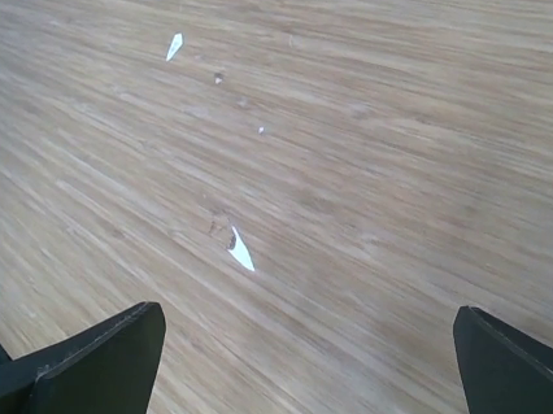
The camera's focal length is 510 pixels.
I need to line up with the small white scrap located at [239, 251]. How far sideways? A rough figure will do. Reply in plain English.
The lateral offset of the small white scrap located at [239, 251] from the gripper fingertips is 0.03 meters left.
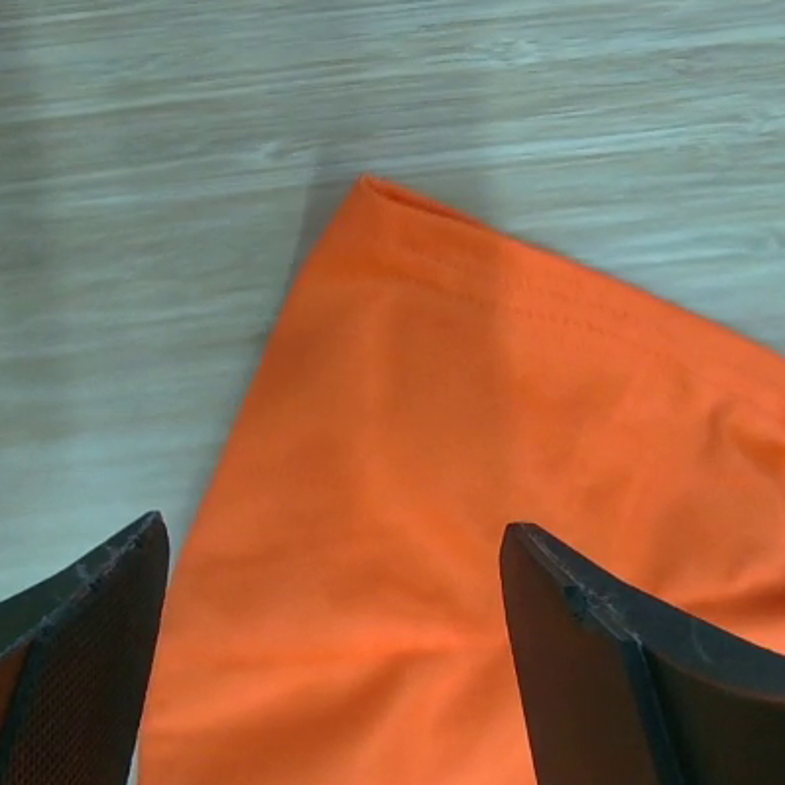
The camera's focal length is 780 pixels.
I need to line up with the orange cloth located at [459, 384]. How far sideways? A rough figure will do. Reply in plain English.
The lateral offset of the orange cloth located at [459, 384] from the gripper fingertips is 0.03 meters right.
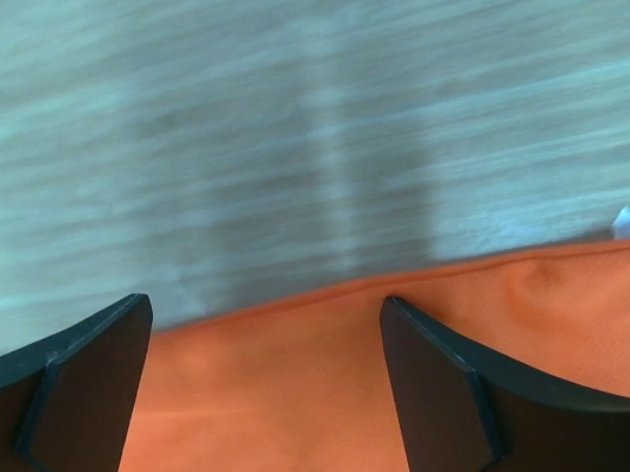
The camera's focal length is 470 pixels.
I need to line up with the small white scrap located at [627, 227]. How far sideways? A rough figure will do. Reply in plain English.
The lateral offset of the small white scrap located at [627, 227] from the gripper fingertips is 0.11 meters right.
